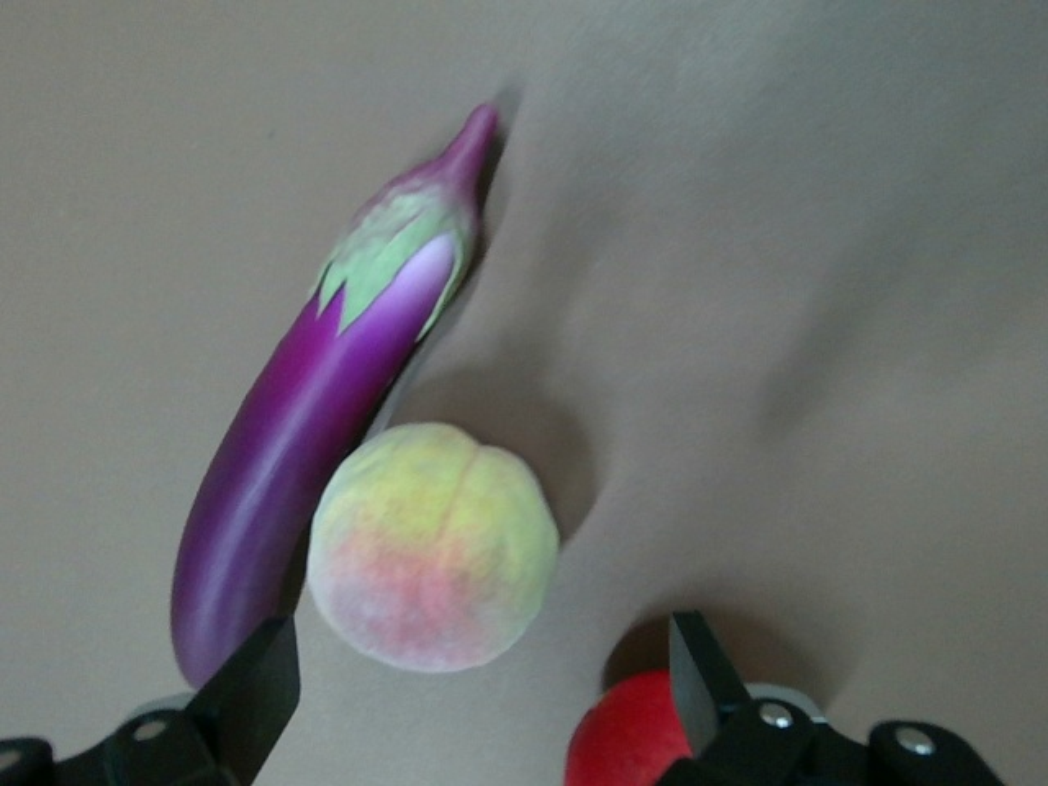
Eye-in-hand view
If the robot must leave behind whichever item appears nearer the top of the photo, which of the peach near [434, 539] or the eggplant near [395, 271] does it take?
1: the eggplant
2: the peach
2

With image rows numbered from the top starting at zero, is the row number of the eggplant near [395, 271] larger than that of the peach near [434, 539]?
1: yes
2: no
2

